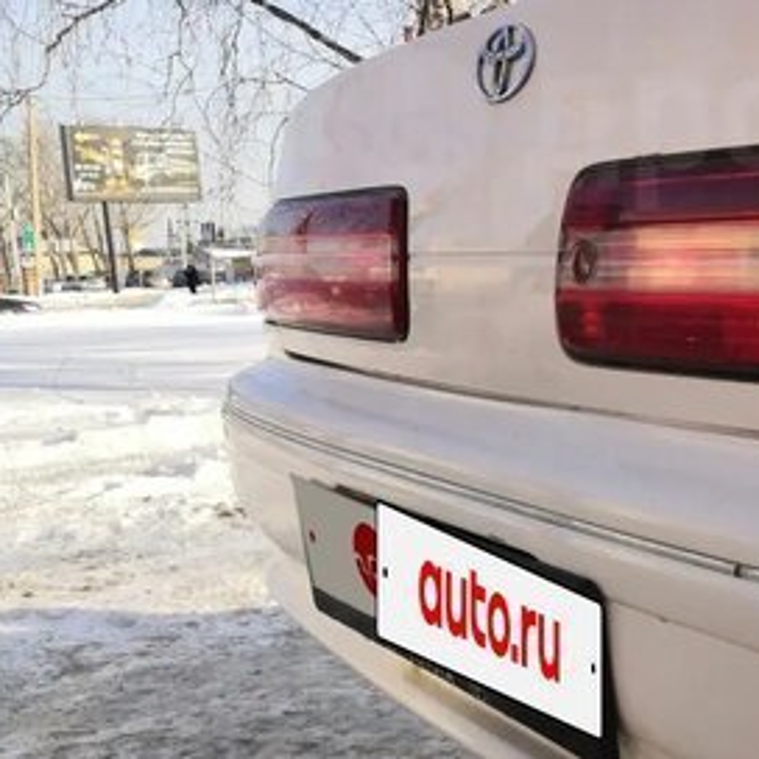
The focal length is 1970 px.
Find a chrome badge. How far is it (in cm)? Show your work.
Position in the image: (506, 62)
Edges: (492, 101), (520, 26)
Size in the image = √((520 - 492)² + (101 - 26)²) = 80 px
Physical size ≈ 6.8 cm
Distance = focal length × physical size / size in the image = 1970 × 6.8 / 80 = 167.4 cm
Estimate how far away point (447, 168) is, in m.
1.751
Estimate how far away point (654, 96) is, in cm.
152.0
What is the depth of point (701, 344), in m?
1.498
